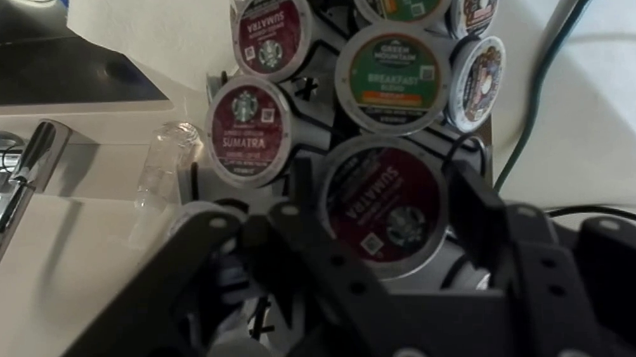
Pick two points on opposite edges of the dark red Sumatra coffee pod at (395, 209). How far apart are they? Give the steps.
Physical span: about 5.0 cm
Edges: (331, 151), (439, 248)
Span in pixels = sqrt((439 - 331)^2 + (248 - 151)^2) = 145 px
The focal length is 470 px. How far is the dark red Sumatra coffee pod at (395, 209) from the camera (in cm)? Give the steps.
Depth = focal length * physical span / span in pixels = 470 * 5.0 / 145 = 16.2 cm
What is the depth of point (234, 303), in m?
0.118
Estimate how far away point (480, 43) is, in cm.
21.0
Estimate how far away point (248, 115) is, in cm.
19.1
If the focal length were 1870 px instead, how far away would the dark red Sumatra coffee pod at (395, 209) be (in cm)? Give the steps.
Depth = focal length * physical span / span in pixels = 1870 * 5.0 / 145 = 64.5 cm
